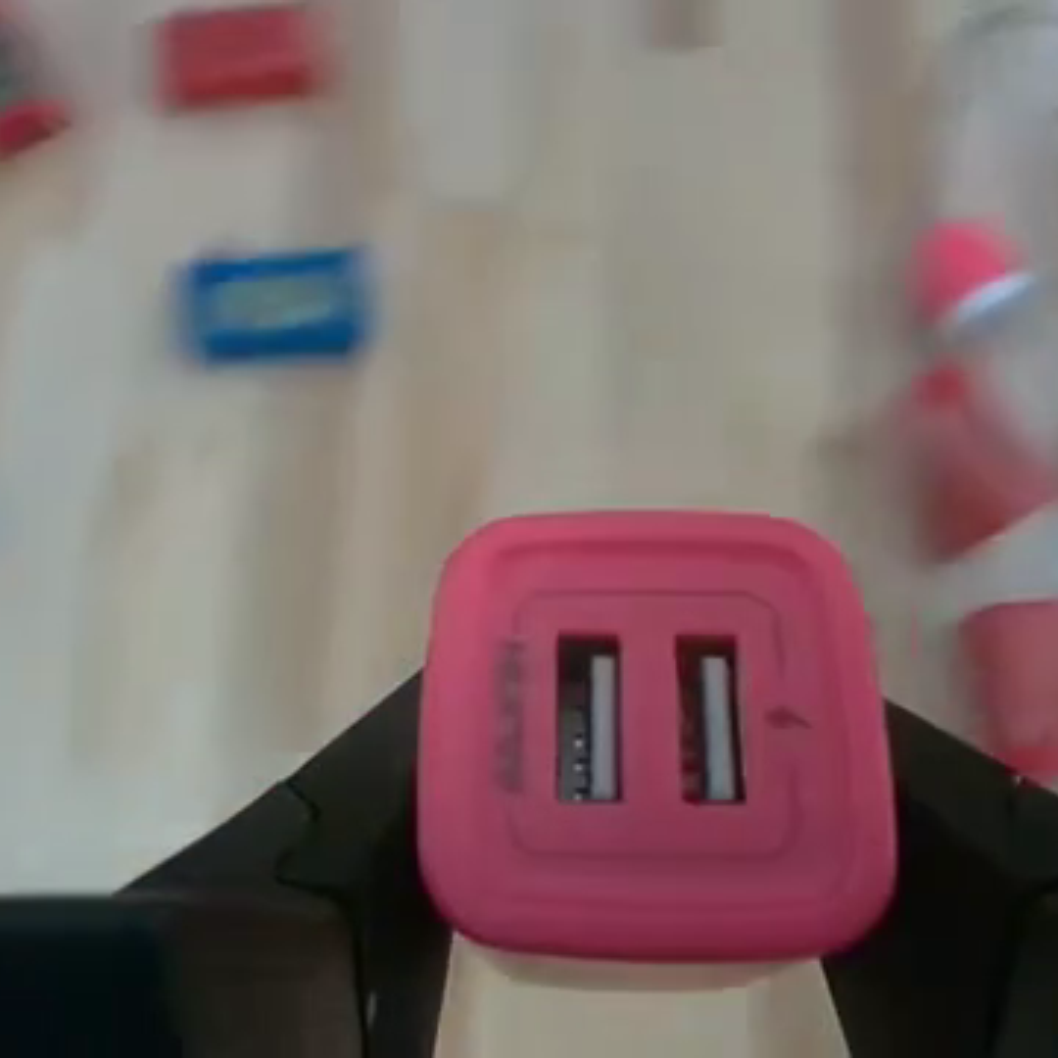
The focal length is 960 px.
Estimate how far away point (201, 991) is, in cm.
3.7
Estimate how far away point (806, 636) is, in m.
0.07
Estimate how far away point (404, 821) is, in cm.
6.9
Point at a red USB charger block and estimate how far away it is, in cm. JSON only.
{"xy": [656, 789], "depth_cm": 6.8}
